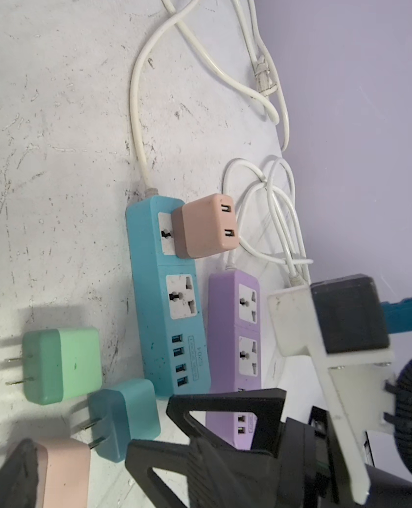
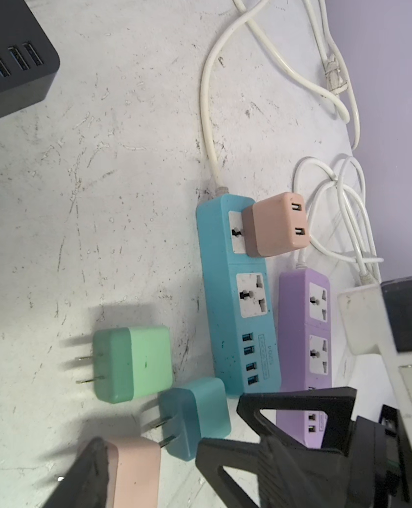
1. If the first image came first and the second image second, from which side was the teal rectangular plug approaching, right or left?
left
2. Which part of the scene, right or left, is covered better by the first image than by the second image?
right
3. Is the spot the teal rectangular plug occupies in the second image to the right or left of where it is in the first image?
right
